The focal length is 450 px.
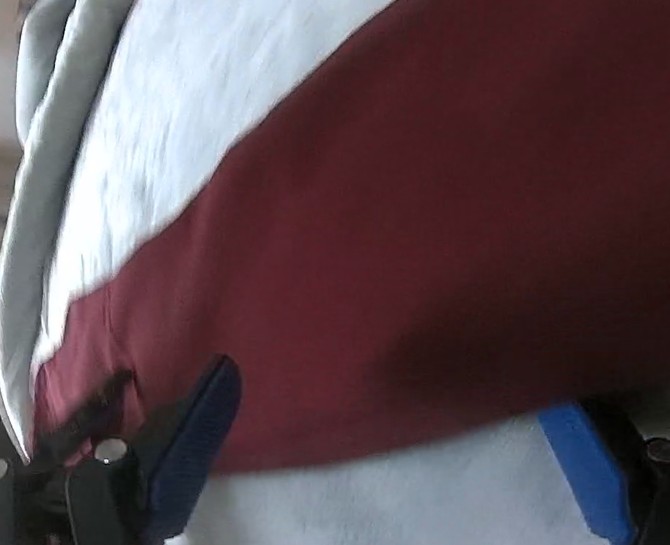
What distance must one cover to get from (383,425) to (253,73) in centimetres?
23.0

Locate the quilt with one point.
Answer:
(47, 57)

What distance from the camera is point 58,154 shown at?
2.568 feet

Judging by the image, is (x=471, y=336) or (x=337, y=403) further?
(x=337, y=403)

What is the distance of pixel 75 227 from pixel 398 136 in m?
0.703

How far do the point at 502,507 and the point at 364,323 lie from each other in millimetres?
75

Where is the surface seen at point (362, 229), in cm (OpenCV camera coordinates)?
(0.9, -1.5, 15.3)

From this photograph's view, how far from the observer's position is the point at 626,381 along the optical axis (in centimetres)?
9.8

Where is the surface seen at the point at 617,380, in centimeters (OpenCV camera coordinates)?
(7.3, 2.9, 9.9)

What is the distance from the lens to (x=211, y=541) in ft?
0.803

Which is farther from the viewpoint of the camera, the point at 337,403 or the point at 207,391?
the point at 337,403

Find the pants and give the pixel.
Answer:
[569,130]

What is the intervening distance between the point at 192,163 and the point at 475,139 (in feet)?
0.851

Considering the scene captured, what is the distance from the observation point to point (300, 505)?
180 millimetres

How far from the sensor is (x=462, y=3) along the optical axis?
13.0 centimetres

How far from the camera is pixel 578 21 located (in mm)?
98

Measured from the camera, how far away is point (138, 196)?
425mm

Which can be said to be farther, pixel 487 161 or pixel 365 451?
pixel 365 451

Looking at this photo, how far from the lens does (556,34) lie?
0.104 meters
